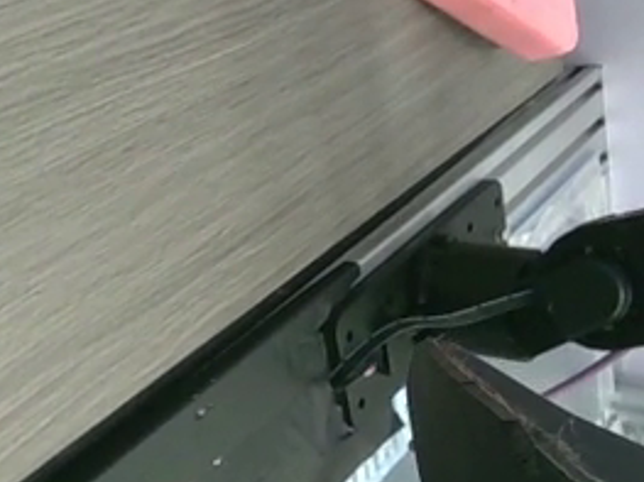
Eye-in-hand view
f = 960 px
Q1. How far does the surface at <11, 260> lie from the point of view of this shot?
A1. Its depth is about 32.4 centimeters.

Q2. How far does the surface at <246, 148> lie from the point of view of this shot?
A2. Its depth is about 42.8 centimeters.

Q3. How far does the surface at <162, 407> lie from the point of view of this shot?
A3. Its depth is about 40.2 centimeters.

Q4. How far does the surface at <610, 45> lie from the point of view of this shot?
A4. Its depth is about 78.1 centimeters.

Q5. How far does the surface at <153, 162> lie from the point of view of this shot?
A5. Its depth is about 37.9 centimeters.

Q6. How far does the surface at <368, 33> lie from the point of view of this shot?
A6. Its depth is about 50.4 centimeters.

